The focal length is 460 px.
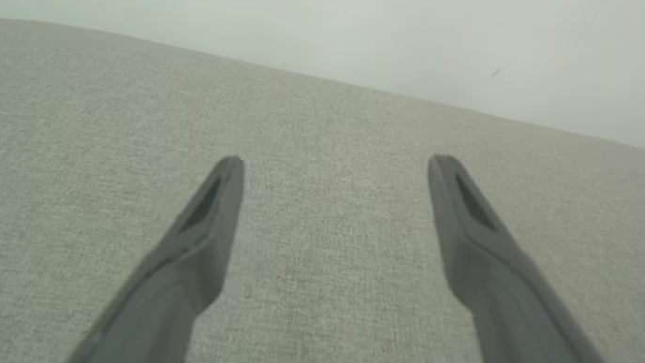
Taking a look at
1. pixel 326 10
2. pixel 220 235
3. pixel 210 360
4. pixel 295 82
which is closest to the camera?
pixel 220 235

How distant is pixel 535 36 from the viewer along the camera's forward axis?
0.599 metres

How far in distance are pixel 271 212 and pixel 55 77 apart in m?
0.216

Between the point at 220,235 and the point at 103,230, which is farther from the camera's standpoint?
the point at 103,230

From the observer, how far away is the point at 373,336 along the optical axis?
0.216 meters

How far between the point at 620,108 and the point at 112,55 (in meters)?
0.682

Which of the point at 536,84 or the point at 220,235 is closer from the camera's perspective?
the point at 220,235

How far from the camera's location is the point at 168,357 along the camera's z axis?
0.073m

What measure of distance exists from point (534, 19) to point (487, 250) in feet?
2.000

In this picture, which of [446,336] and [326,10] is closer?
[446,336]

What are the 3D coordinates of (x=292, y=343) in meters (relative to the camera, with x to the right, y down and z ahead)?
(-0.013, 0.072, 0.205)

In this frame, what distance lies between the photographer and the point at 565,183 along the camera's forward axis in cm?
36.9

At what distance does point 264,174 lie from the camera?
0.948ft

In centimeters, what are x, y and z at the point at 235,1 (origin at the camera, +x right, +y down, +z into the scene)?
(-11.2, -23.3, 57.3)

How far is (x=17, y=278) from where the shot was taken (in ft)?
0.666

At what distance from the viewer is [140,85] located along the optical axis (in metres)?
0.353

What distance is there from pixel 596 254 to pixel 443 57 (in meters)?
0.388

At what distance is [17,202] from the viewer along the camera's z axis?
23.5cm

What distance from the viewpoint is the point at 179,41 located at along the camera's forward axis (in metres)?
0.602

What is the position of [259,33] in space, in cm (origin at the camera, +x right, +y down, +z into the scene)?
(-8.4, -19.9, 59.8)

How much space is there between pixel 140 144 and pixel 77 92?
87 millimetres

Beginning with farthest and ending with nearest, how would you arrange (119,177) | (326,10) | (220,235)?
(326,10)
(119,177)
(220,235)
